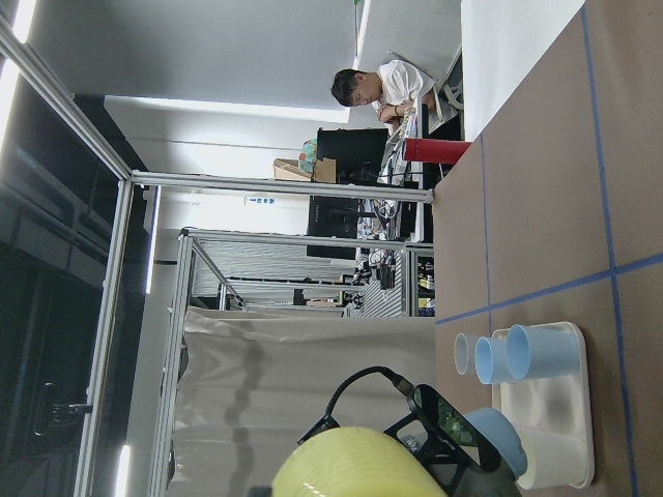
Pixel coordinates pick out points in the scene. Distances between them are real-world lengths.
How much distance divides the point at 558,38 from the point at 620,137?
10.01 inches

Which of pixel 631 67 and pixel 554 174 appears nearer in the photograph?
pixel 631 67

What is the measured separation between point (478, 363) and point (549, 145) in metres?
0.383

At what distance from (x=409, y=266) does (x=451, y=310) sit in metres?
0.801

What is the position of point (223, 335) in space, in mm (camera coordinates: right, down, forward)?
(-434, 353, 1898)

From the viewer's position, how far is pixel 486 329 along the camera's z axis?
100.5 cm

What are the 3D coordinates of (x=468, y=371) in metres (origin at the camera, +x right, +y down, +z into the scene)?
(0.251, 0.229, 0.885)

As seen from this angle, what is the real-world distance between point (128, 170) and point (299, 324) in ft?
2.910

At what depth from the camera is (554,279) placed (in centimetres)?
74.6

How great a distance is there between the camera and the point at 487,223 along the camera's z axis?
1.035m

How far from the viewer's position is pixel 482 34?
141.2 cm

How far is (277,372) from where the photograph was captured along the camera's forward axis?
6.186ft

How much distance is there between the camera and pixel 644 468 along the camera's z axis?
0.532 m

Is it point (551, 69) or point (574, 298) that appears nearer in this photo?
point (574, 298)

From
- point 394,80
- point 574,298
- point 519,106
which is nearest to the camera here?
point 574,298

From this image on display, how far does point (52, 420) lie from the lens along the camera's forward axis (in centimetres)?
120.6

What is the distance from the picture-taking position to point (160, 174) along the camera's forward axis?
4.692 ft

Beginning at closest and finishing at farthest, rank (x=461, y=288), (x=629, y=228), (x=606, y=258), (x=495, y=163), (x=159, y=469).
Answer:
(x=629, y=228)
(x=606, y=258)
(x=495, y=163)
(x=461, y=288)
(x=159, y=469)

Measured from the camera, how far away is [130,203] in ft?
4.515

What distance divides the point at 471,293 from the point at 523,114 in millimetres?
417

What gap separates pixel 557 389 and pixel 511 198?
1.217ft

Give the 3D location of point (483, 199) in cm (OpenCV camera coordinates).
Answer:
(33.4, -10.6, 106.2)

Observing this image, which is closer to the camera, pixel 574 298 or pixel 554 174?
pixel 574 298
